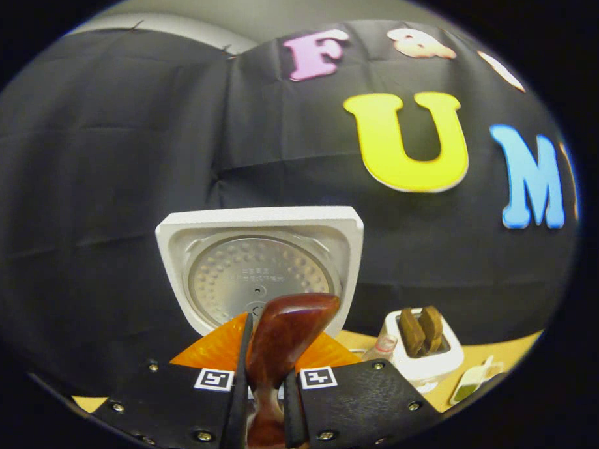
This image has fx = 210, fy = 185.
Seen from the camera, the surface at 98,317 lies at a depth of 414 mm.
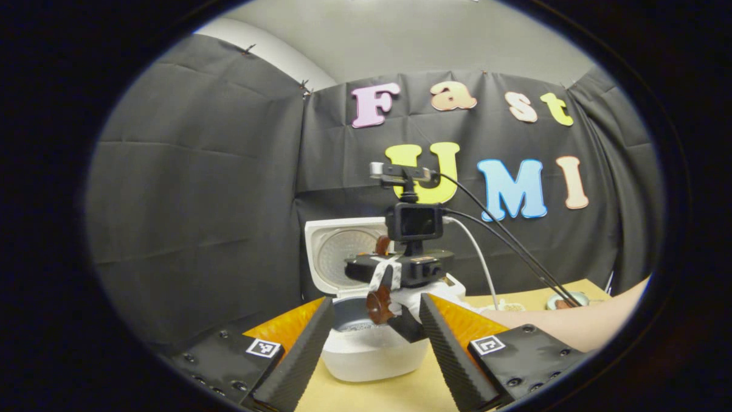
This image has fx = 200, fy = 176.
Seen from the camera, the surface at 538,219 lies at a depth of 644 mm.
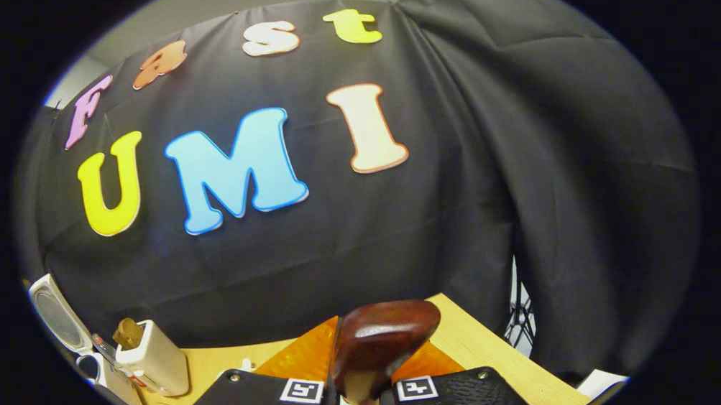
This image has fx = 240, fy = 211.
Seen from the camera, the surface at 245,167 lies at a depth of 551 mm.
